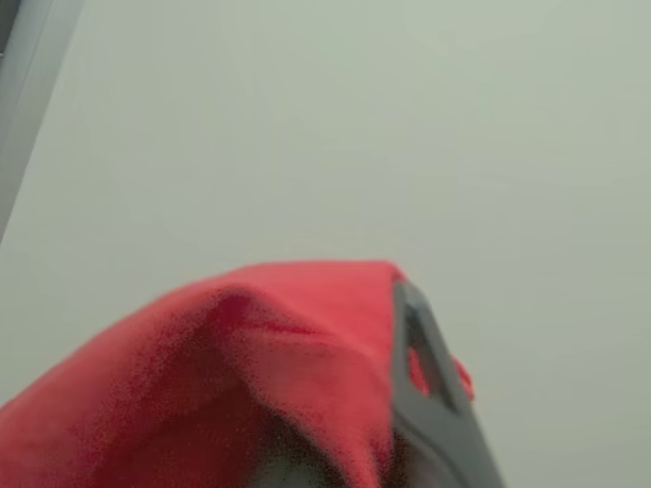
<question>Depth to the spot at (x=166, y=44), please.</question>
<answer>20.2 inches</answer>
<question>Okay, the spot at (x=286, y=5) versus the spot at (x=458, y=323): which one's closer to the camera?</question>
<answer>the spot at (x=286, y=5)</answer>
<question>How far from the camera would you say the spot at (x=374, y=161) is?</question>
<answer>24.2 inches</answer>
